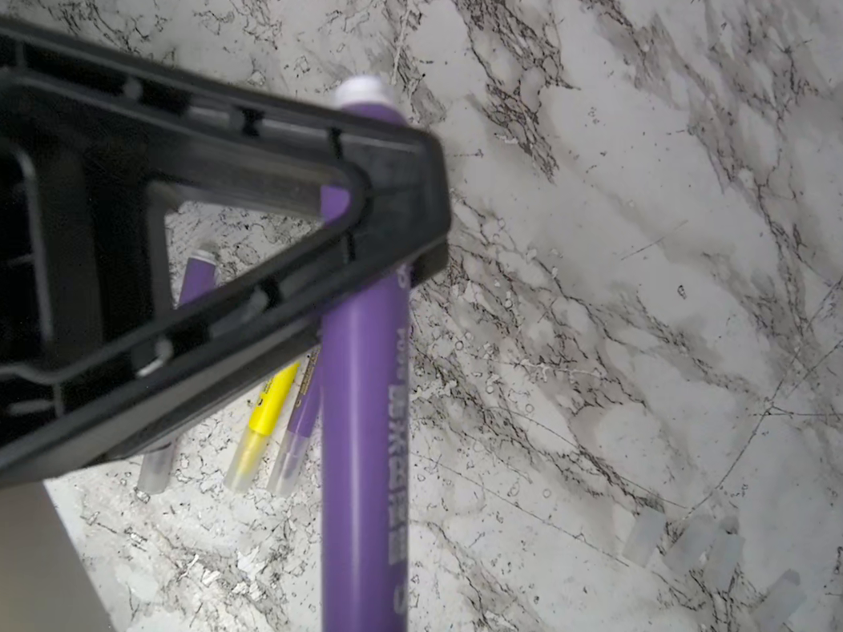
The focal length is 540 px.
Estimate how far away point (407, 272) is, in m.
0.091
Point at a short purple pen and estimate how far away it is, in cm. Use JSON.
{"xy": [364, 357], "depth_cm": 8.7}
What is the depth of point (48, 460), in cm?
7.8
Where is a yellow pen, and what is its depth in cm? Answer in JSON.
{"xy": [246, 454], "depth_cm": 31.4}
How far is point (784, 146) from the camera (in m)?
0.364
